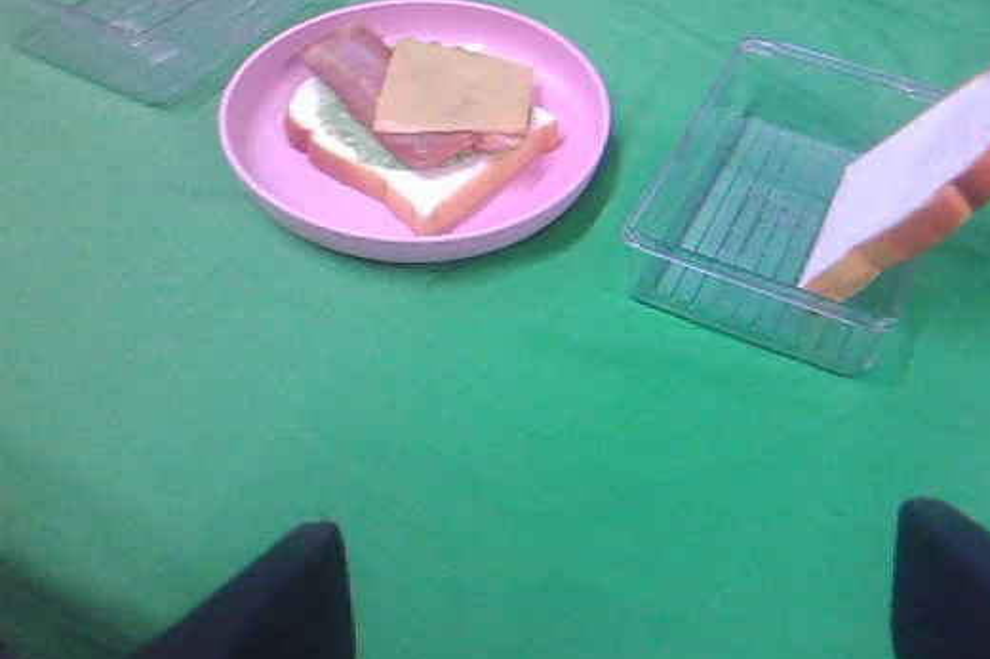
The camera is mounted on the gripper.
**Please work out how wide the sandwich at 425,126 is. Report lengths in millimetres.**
roughly 133 millimetres

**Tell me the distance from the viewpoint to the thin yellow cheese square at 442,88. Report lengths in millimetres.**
roughly 522 millimetres

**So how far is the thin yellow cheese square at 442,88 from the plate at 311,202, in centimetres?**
roughly 9.6 centimetres

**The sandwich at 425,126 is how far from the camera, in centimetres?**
roughly 49.7 centimetres

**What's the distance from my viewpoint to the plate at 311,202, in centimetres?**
roughly 49.5 centimetres

